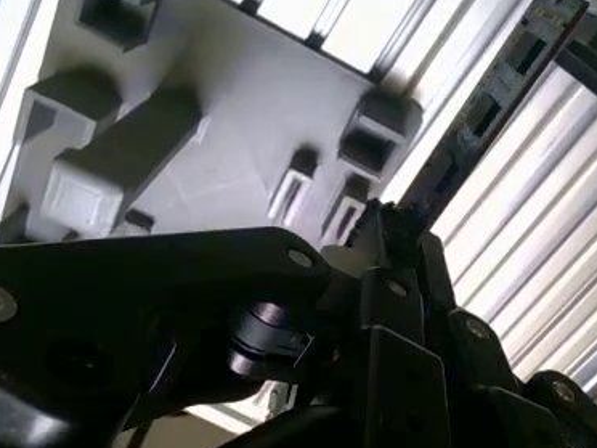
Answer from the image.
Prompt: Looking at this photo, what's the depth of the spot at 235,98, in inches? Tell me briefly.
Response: Relative to the camera, the spot at 235,98 sits at a depth of 14.9 in.

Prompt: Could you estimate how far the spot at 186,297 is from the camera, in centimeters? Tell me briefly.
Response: The camera is separated from the spot at 186,297 by 9.0 cm.

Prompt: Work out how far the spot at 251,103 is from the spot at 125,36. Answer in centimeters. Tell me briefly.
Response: From the spot at 251,103 to the spot at 125,36 it is 7.4 cm.

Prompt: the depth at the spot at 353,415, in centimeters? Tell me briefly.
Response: In this image, the depth of the spot at 353,415 is roughly 8.3 cm.

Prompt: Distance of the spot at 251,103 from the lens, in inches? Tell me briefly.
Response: From the viewpoint of this photo, the spot at 251,103 is 14.9 in away.

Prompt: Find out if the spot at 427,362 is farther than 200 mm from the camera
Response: no

